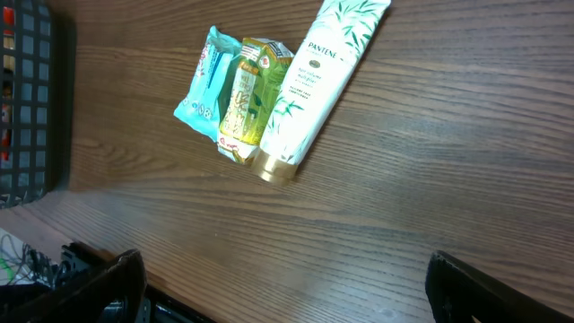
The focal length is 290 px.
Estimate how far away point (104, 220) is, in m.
0.508
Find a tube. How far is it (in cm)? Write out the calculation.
Pixel: (334, 46)
Opposite edges: (289, 69), (338, 96)
Size in the image = √((338 - 289)² + (96 - 69)²) = 56 px
Actual size ≈ 5.9 cm
Distance from the camera = focal length · actual size / size in the image = 290 · 5.9 / 56 = 30.6 cm
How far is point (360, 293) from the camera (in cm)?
31.5
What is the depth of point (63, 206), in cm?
56.3
